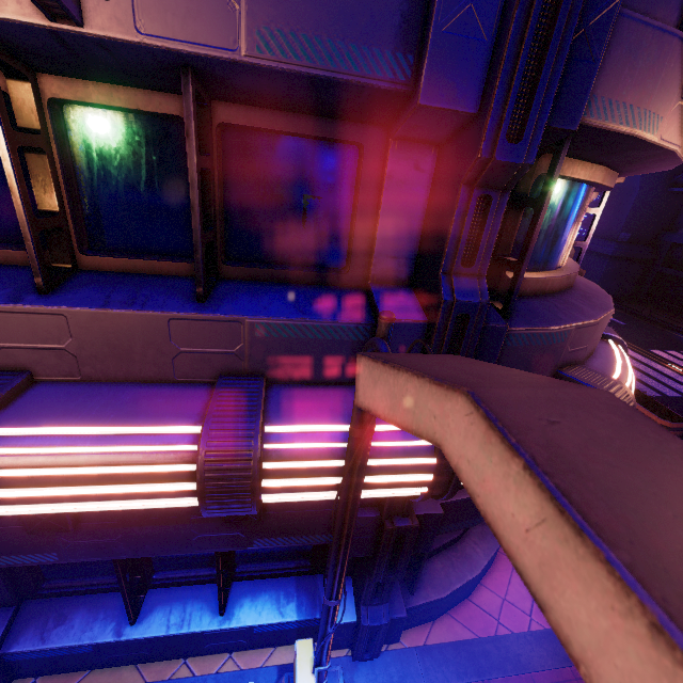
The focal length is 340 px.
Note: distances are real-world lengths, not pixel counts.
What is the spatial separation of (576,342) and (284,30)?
3948 mm

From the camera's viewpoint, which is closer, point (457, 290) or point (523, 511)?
point (523, 511)

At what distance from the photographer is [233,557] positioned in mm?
5055

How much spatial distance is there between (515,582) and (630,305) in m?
29.7

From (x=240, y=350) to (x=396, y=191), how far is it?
193 cm

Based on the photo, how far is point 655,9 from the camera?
2.50 meters

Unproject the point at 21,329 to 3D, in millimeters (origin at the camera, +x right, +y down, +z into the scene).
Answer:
(-2435, -93, 2602)

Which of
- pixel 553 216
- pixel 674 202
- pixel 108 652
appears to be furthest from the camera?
pixel 674 202

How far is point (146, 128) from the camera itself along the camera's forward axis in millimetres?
2750

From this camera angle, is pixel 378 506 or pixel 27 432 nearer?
pixel 27 432

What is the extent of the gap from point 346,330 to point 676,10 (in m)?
3.52

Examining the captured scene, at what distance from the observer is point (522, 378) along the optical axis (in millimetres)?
802

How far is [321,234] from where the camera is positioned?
3.31 metres

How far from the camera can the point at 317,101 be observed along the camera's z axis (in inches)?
98.9

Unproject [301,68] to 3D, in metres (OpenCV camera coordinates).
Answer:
(-0.25, -1.72, 2.16)

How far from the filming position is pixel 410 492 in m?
2.81

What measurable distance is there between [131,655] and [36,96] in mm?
6517

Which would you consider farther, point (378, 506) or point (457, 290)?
point (378, 506)

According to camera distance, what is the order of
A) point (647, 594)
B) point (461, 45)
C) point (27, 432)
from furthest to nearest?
point (27, 432), point (461, 45), point (647, 594)

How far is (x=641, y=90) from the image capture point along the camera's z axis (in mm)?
2582

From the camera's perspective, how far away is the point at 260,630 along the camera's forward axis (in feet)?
16.1

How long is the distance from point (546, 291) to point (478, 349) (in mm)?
1656

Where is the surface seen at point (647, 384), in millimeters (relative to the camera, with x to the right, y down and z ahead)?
(13591, 1921, 15180)
